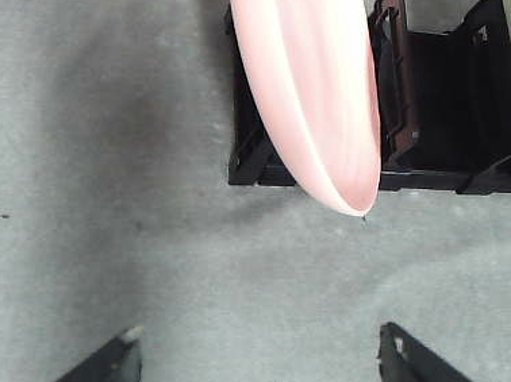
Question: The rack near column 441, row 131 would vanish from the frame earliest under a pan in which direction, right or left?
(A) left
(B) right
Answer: (A) left

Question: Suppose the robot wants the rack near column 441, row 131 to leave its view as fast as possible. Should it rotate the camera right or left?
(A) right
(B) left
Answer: (B) left

